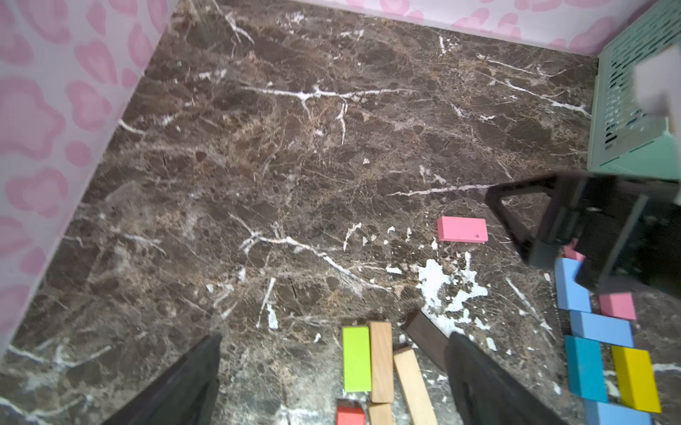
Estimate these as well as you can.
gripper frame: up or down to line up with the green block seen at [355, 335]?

down

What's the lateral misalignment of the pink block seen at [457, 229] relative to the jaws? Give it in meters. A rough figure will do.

right by 0.17 metres

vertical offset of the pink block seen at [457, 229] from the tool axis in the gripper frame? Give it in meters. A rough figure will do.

down by 0.07 metres

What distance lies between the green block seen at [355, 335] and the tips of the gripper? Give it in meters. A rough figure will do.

0.20 metres

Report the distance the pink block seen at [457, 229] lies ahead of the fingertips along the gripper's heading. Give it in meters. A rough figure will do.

0.21 metres

